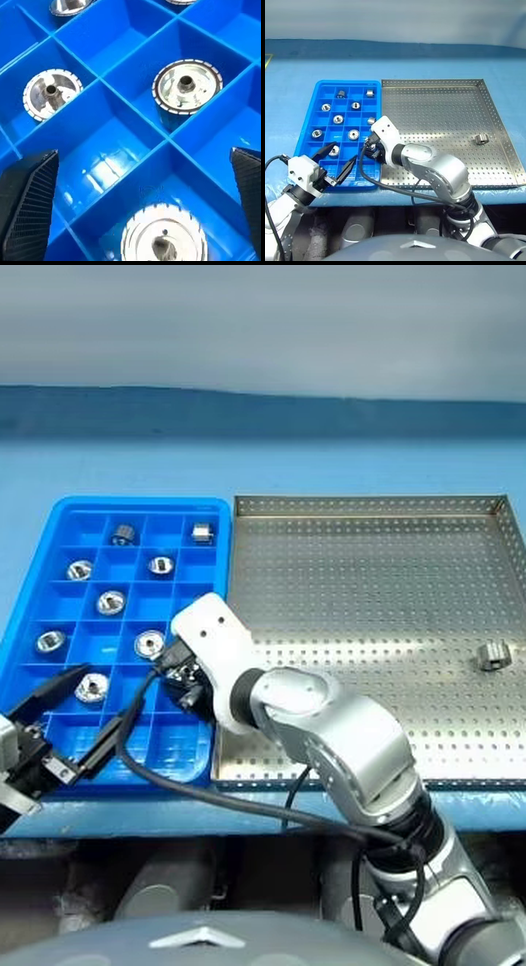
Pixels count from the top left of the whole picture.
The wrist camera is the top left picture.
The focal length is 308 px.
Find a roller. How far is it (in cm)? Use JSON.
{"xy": [165, 252], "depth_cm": 15.2}
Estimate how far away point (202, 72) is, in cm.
19.2
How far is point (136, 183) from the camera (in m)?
0.167
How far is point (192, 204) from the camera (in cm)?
17.8
